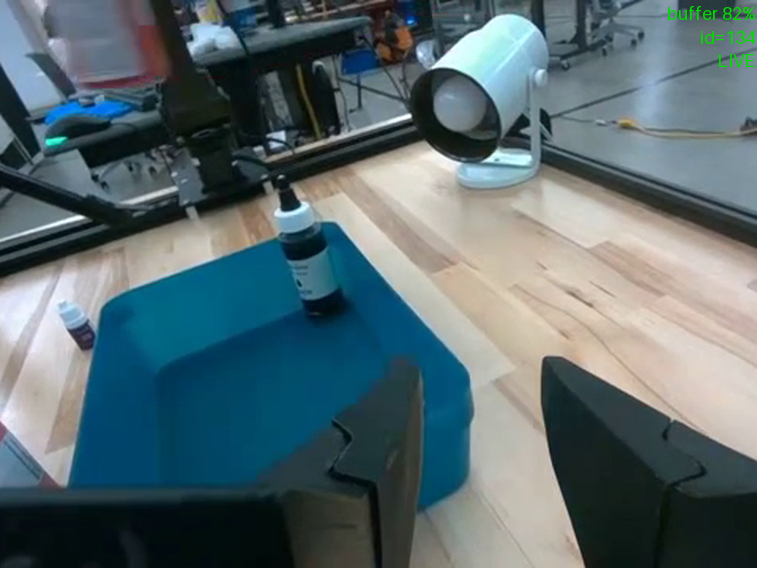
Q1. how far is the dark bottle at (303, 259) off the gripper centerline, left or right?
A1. From here, 112 millimetres left.

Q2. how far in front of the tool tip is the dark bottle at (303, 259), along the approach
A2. 283 millimetres ahead.

